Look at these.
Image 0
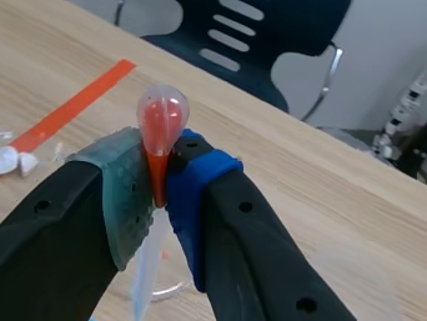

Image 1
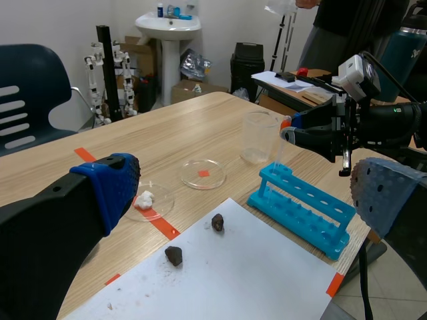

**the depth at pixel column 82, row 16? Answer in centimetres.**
171.3 centimetres.

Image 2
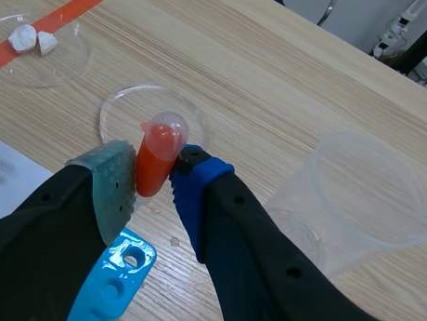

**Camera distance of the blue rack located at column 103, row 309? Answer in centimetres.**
14.8 centimetres.

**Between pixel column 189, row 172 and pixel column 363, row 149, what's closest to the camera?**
Pixel column 189, row 172.

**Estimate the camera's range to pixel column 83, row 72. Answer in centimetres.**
30.4 centimetres.

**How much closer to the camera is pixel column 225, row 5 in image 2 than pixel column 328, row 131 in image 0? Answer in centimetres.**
146.5 centimetres.

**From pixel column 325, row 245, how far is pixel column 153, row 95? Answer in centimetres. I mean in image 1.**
225.8 centimetres.

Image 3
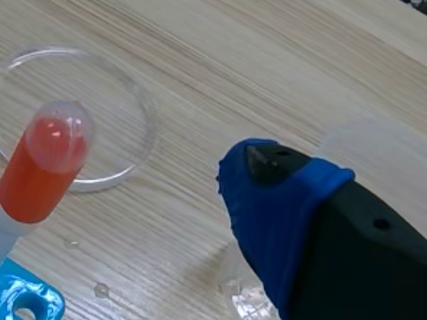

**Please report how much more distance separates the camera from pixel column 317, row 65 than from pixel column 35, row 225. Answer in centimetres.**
29.7 centimetres.

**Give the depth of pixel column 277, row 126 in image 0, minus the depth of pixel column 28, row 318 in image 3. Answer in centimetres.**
42.9 centimetres.

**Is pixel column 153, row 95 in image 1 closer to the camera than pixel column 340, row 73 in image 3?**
Nope.

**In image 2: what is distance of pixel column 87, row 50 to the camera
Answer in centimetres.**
31.9 centimetres.

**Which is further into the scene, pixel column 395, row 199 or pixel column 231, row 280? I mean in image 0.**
Pixel column 395, row 199.

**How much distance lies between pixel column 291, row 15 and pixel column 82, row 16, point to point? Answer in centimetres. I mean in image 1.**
158.6 centimetres.

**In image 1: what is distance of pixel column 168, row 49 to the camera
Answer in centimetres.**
224.9 centimetres.

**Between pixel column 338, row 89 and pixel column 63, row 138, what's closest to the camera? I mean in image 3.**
Pixel column 63, row 138.

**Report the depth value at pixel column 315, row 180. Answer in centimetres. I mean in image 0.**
54.0 centimetres.

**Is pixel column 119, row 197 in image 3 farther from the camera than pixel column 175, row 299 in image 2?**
Yep.

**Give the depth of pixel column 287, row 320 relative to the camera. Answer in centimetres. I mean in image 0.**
6.2 centimetres.

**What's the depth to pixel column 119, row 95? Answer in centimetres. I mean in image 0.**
53.1 centimetres.

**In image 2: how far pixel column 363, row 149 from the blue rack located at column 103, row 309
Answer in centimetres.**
17.8 centimetres.

